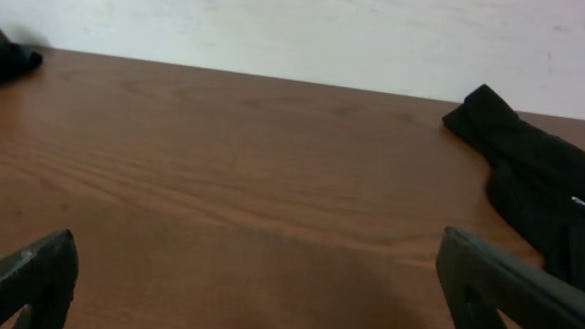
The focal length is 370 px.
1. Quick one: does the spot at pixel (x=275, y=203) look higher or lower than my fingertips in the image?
In the image, the spot at pixel (x=275, y=203) appears higher than the fingertips.
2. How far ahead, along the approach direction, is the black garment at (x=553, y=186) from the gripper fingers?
25.8cm from the fingertips.
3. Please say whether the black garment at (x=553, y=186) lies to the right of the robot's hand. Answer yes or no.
yes
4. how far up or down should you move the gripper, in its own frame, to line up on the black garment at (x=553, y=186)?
Go 15.2cm down.
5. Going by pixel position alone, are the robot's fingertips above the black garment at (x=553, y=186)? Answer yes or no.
No.
